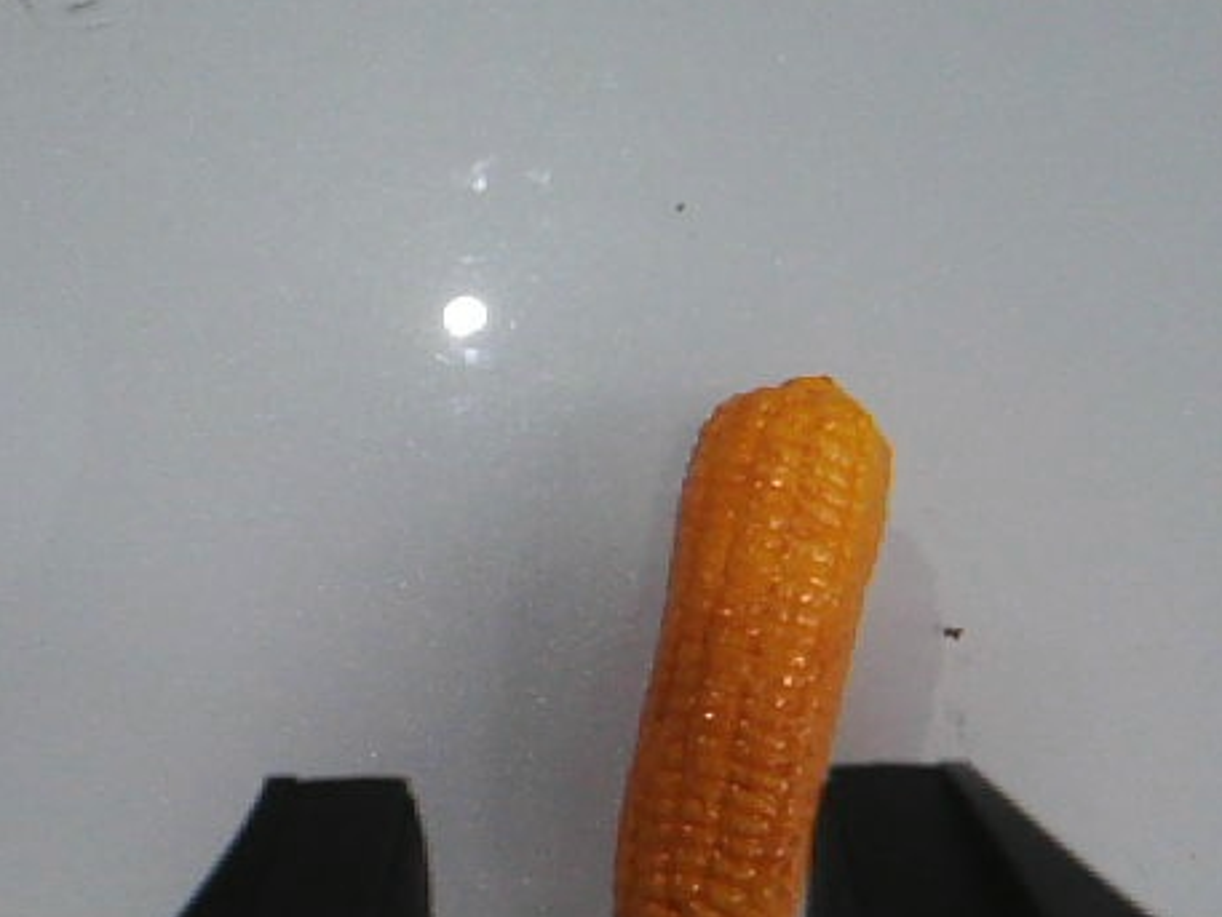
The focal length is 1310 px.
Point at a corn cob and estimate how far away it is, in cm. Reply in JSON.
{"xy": [784, 501], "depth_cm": 26.7}
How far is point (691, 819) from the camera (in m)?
0.252
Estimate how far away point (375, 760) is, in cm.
31.0
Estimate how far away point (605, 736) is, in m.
0.305
